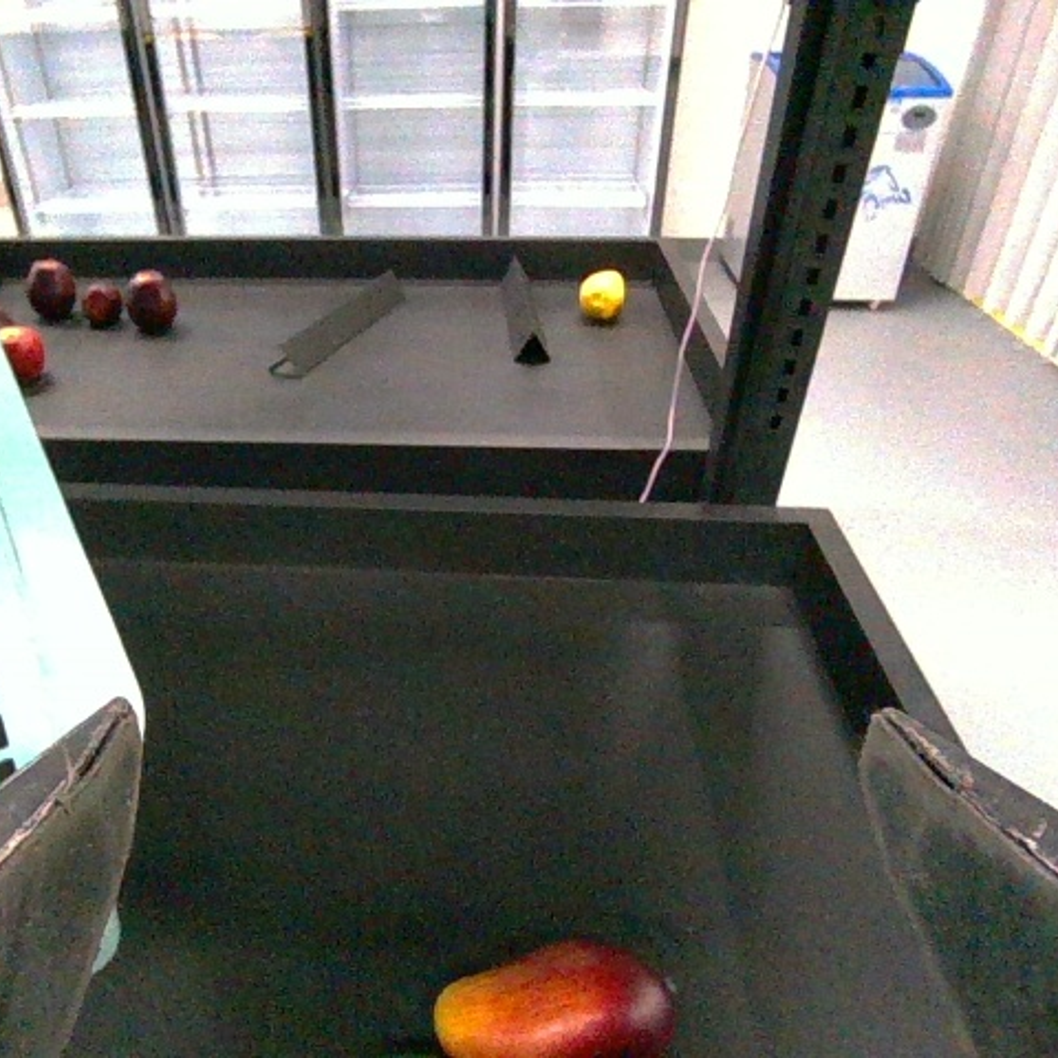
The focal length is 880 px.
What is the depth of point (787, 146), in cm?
64.5
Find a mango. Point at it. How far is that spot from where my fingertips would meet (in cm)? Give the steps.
Where the fingertips would meet: at (497, 736), depth ≈ 10.0 cm
Mango: at (556, 1003), depth ≈ 43.6 cm
Ahead = object depth - fingertip depth = 43.6 - 10.0 = 33.6 cm
Right of the fingertips ≈ 5.6 cm
Down from the fingertips ≈ 21.0 cm
Distance = √(ahead² + right² + down²) = √(33.6² + 5.6² + 21.0²) = 40.0 cm
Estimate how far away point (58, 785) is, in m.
0.081
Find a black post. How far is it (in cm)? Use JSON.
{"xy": [803, 243], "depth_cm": 65.1}
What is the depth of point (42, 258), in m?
1.509
